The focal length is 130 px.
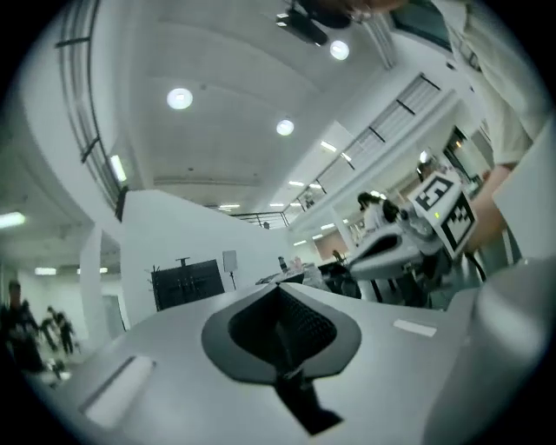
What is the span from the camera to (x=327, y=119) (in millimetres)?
4686

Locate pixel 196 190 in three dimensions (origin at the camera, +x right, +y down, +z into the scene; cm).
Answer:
(-418.7, -150.4, 609.3)

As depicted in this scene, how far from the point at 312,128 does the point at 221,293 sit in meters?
6.683

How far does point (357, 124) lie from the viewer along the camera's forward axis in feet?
12.312

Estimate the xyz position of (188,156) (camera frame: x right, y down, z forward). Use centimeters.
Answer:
(-357.1, -257.8, 439.0)

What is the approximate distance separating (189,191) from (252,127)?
14.415 feet

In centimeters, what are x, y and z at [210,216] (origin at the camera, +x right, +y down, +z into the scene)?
(-159.7, -6.7, 293.2)

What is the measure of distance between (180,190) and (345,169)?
761.6 cm

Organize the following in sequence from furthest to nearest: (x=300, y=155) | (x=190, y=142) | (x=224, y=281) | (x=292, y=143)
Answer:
(x=300, y=155), (x=292, y=143), (x=190, y=142), (x=224, y=281)

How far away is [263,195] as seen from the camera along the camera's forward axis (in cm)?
848.9

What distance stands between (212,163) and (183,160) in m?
1.234

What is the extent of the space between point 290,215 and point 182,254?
5455 millimetres

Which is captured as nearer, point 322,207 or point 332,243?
point 322,207

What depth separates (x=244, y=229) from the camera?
10.843ft

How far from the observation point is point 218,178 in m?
6.076

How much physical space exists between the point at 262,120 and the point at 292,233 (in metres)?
5.094

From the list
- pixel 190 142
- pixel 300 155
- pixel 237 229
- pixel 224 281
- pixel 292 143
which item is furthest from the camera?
pixel 300 155

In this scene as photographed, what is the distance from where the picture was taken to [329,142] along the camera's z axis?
5.919 metres

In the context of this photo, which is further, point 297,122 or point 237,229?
point 297,122

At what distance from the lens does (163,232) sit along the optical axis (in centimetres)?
214.0

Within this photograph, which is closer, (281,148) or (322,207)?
(322,207)

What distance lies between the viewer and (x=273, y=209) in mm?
10185

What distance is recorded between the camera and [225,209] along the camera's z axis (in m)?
8.013
